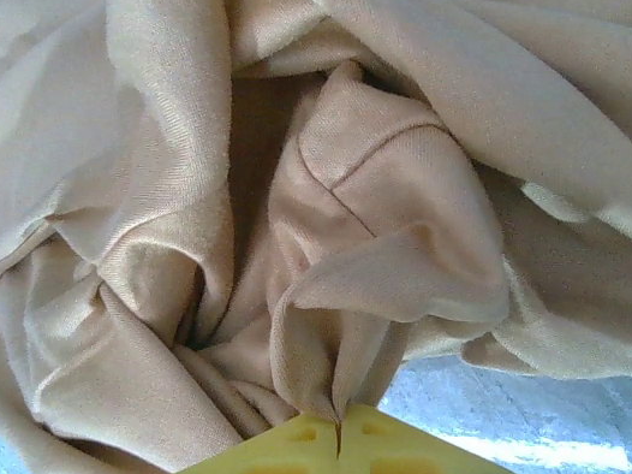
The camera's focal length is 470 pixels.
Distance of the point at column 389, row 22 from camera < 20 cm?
Yes
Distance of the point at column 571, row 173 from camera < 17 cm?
Yes
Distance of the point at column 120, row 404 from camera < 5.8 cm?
No
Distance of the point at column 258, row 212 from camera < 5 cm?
No
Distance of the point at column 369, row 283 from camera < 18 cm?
Yes
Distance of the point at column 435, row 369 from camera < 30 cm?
Yes
